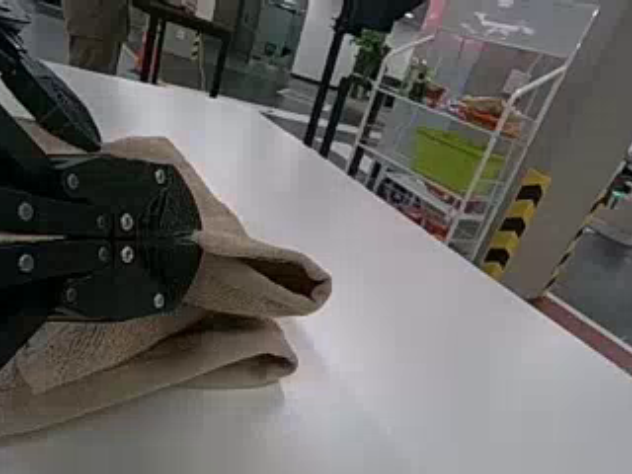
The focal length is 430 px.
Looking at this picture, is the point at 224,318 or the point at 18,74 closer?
the point at 224,318

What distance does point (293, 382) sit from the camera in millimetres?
263

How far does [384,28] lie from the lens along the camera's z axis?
216.6 cm

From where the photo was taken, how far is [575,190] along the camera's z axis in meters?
2.327

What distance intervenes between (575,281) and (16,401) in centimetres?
402.8

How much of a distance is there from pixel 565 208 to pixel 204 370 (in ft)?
8.620

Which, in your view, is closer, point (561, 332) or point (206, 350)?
point (206, 350)

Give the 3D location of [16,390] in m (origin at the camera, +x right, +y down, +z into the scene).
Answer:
(-0.129, 0.066, 0.194)

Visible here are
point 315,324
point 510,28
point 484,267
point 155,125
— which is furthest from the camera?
point 484,267

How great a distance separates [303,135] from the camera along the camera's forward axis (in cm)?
522.7

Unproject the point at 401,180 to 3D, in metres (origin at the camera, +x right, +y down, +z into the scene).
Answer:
(0.488, -0.317, 2.395)

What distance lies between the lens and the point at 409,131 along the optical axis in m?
2.167

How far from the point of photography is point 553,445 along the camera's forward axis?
0.903ft

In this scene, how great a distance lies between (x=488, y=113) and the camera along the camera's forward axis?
1602 millimetres

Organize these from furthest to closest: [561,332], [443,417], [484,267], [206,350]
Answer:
1. [484,267]
2. [561,332]
3. [443,417]
4. [206,350]

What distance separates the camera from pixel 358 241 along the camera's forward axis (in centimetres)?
49.7

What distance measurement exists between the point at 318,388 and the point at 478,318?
0.215 metres

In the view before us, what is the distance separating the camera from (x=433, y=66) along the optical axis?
2.335 metres

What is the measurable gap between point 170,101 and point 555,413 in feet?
2.725

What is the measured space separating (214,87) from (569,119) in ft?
5.668

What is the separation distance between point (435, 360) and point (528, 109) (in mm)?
1990

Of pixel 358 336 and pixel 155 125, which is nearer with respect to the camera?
pixel 358 336

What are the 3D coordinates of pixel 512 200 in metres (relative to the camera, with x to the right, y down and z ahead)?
(1.019, -0.189, 2.151)
